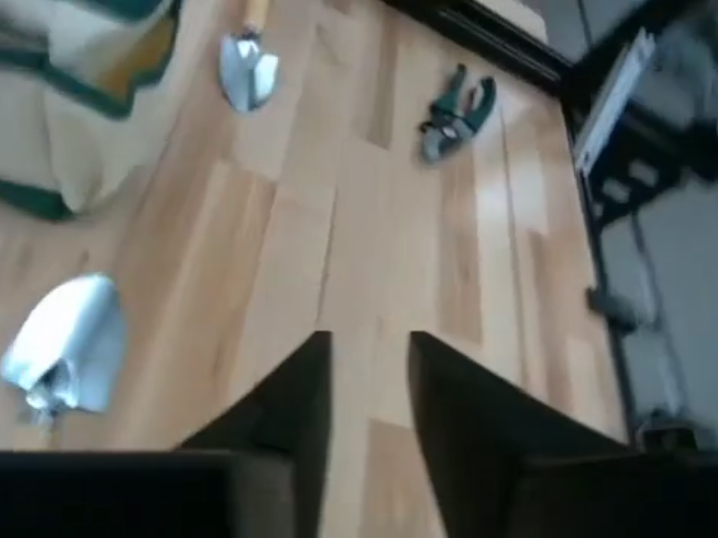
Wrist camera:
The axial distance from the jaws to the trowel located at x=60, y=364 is 11 centimetres.
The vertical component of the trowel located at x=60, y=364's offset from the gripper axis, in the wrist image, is 7 centimetres down.
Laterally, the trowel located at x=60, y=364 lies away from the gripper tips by 14 centimetres left.
